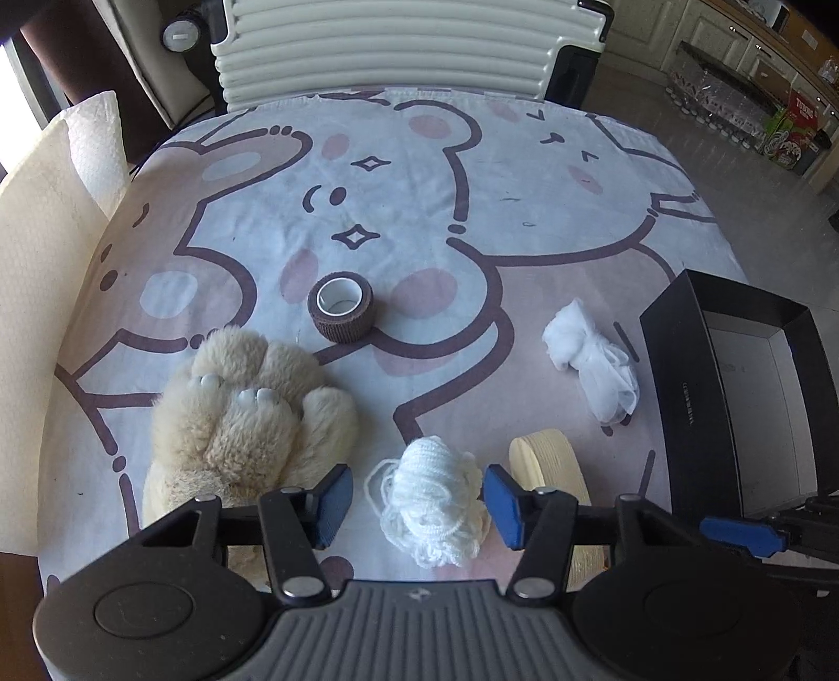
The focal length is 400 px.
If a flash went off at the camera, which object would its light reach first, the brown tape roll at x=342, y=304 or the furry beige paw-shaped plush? the furry beige paw-shaped plush
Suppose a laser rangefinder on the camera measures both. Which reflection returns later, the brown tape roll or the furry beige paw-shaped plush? the brown tape roll
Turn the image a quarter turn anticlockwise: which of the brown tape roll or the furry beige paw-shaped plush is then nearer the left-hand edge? the brown tape roll
